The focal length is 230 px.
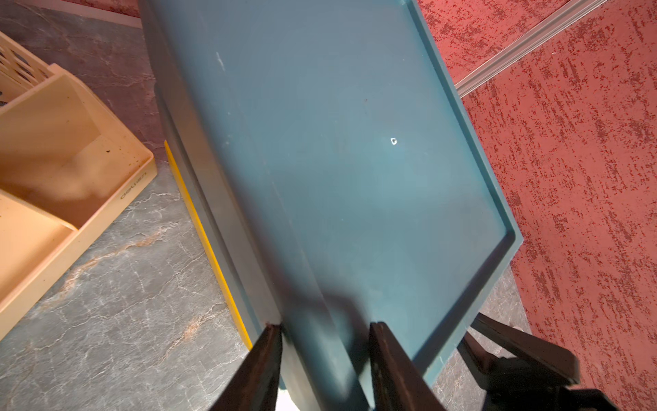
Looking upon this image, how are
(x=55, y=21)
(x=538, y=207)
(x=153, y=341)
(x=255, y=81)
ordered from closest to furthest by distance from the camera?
1. (x=255, y=81)
2. (x=153, y=341)
3. (x=55, y=21)
4. (x=538, y=207)

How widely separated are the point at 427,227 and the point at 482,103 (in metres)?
0.733

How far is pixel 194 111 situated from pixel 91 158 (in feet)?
0.763

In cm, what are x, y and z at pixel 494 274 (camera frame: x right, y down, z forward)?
(11.0, 4.3, 15.1)

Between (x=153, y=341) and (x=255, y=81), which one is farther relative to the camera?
(x=153, y=341)

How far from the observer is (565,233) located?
558 millimetres

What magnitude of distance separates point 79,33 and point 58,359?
1.029 feet

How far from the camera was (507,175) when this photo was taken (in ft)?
2.109

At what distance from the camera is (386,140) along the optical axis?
132 millimetres

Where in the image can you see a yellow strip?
[212,256]

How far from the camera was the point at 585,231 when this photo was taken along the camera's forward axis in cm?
52.9

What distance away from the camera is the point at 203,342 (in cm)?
24.9

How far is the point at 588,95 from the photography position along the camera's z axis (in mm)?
501

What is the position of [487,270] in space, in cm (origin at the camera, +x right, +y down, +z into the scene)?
(10.6, 4.1, 15.1)

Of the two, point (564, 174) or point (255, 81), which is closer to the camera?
point (255, 81)

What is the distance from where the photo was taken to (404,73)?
0.156 m

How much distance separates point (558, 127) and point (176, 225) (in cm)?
80.1

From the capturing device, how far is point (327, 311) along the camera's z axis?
0.271 ft
